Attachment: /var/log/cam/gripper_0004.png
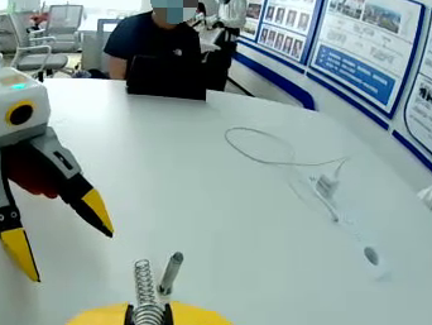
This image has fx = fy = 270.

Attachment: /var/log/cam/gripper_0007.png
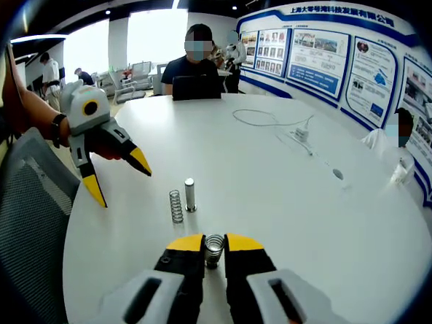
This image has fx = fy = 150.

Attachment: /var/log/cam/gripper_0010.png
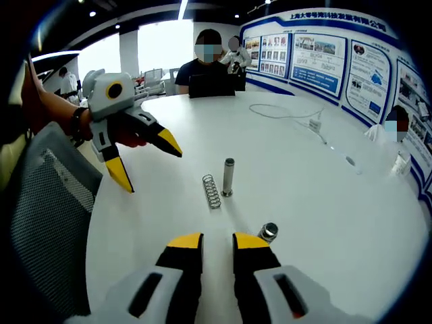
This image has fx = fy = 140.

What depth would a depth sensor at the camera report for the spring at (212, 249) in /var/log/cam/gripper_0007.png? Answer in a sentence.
In camera coordinates, the spring at (212, 249) in /var/log/cam/gripper_0007.png has a depth of 0.11 m.

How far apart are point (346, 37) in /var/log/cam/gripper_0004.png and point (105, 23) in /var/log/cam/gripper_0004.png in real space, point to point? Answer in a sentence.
The straight-line distance between point (346, 37) in /var/log/cam/gripper_0004.png and point (105, 23) in /var/log/cam/gripper_0004.png is 2.21 m.

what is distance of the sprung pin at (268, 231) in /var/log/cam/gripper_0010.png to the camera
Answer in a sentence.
The depth of the sprung pin at (268, 231) in /var/log/cam/gripper_0010.png is 0.10 m.

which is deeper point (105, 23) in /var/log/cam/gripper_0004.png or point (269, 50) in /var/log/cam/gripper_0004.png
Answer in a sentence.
Ranking point (105, 23) in /var/log/cam/gripper_0004.png and point (269, 50) in /var/log/cam/gripper_0004.png by depth, the farther comes out as point (269, 50) in /var/log/cam/gripper_0004.png.

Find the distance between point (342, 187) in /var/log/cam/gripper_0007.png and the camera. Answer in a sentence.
Point (342, 187) in /var/log/cam/gripper_0007.png sits 0.27 m from the camera.

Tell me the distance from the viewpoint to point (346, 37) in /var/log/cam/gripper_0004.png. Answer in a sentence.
Relative to the camera, point (346, 37) in /var/log/cam/gripper_0004.png sits at a depth of 2.21 m.

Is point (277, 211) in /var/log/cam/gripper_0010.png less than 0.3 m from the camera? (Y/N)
Y.

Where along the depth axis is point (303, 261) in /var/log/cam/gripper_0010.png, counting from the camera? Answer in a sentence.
Point (303, 261) in /var/log/cam/gripper_0010.png appears at a camera distance of 0.12 m.

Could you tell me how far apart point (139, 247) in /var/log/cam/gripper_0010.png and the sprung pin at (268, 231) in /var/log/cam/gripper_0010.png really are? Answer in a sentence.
Measured point to point, point (139, 247) in /var/log/cam/gripper_0010.png and the sprung pin at (268, 231) in /var/log/cam/gripper_0010.png are 0.14 m apart.

